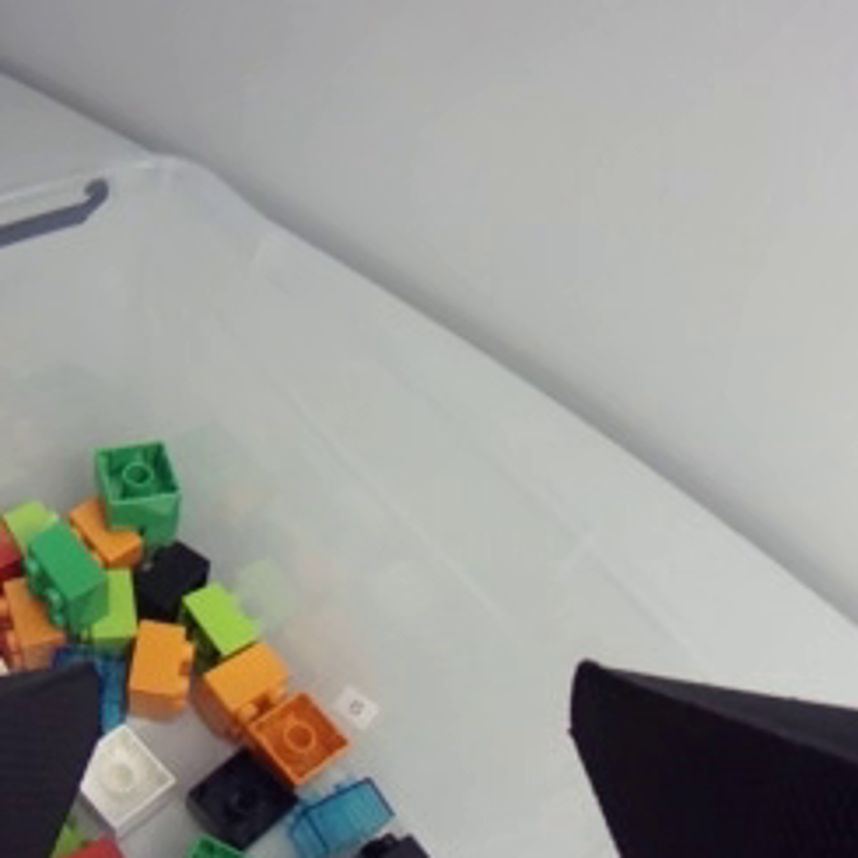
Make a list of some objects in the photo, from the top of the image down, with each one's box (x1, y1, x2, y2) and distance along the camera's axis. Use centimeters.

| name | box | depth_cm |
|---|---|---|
| green toy block | [95, 441, 182, 553] | 33.6 |
| orange toy block | [67, 497, 144, 571] | 33.4 |
| green toy block | [21, 522, 109, 634] | 28.8 |
| green toy block | [81, 571, 137, 655] | 31.0 |
| green toy block | [182, 585, 259, 665] | 32.1 |
| orange toy block | [126, 620, 193, 721] | 30.9 |
| orange toy block | [193, 641, 287, 742] | 31.1 |
| orange toy block | [245, 693, 347, 788] | 31.7 |

